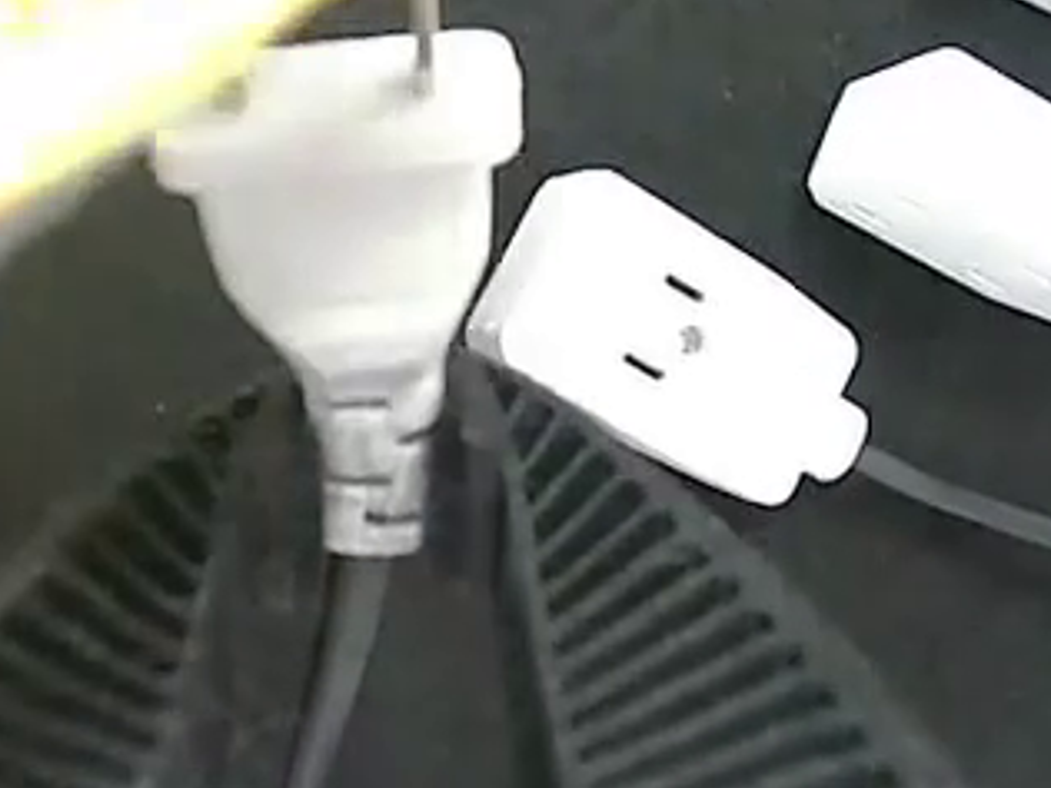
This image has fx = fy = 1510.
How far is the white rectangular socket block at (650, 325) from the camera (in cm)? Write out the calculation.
True span: about 5.8 cm
Edge pixels: (514, 243), (858, 451)
Apparent span = sqrt((858 - 514)^2 + (451 - 243)^2) = 402 px
Depth = focal length * true span / apparent span = 1510 * 5.8 / 402 = 21.8 cm
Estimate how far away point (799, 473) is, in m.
0.229
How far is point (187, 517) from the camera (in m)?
0.108
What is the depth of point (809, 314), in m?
0.211
